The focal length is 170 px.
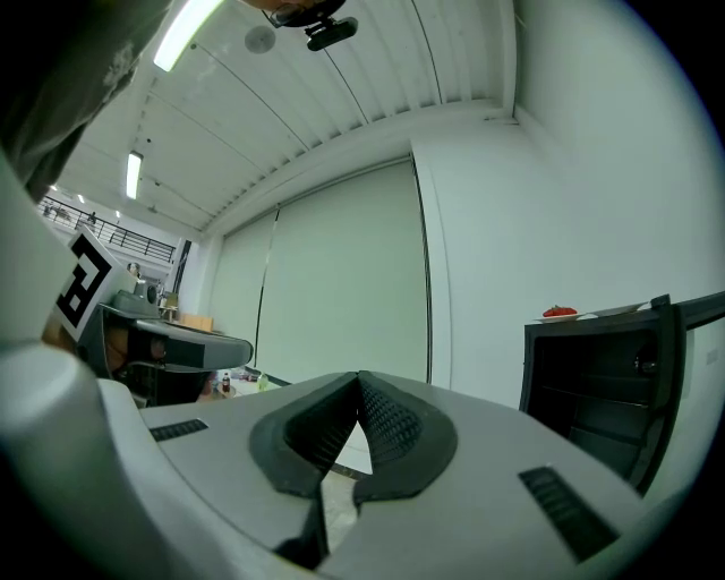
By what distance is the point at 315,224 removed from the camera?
1612 millimetres

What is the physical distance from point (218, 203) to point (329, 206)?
2.288 m

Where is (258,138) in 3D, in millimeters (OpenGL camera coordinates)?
(-1137, 1643, -1380)

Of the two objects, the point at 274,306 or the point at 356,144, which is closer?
the point at 356,144

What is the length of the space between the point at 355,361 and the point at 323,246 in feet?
3.302

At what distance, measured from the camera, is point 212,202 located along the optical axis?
2193 mm

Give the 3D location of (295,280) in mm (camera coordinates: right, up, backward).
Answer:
(-631, 60, -1573)

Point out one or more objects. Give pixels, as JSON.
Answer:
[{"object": "fridge", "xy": [600, 385]}, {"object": "red-food plate", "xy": [560, 313]}]

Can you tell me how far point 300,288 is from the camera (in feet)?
4.984

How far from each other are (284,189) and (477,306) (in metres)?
2.202

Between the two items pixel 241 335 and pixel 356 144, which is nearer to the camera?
pixel 356 144

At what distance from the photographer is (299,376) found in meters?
1.341

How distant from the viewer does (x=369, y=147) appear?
1.313m

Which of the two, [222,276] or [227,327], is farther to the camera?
[222,276]

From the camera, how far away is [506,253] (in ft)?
2.428

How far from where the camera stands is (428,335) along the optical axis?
100.0cm

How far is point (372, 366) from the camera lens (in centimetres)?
110.7

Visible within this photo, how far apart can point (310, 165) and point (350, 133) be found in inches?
20.52
